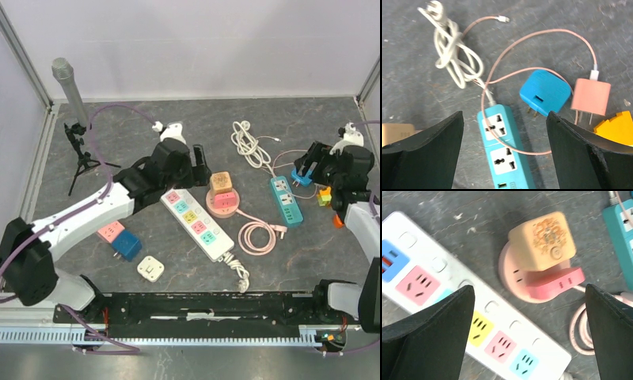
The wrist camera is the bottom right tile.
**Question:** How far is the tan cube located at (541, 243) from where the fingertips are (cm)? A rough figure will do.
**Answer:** 10

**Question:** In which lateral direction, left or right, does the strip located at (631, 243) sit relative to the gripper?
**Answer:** right

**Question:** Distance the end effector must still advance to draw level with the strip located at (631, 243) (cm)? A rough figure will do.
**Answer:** 18

